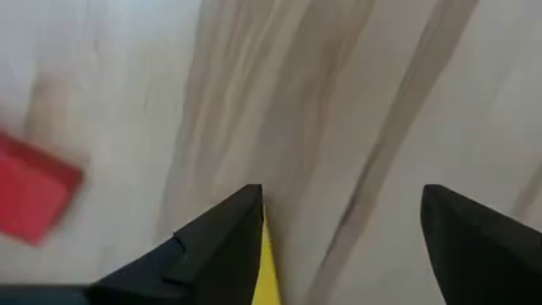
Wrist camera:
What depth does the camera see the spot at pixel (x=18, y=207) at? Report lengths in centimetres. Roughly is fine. 16 centimetres.
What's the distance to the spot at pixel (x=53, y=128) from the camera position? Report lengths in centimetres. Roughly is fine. 16 centimetres.
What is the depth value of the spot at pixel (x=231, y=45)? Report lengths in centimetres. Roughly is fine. 16 centimetres.
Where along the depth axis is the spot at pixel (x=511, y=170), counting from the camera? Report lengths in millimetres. 188 millimetres.
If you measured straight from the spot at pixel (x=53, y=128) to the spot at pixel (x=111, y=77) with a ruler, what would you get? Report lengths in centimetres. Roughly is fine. 3 centimetres.
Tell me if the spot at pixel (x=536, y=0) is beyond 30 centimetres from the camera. No.
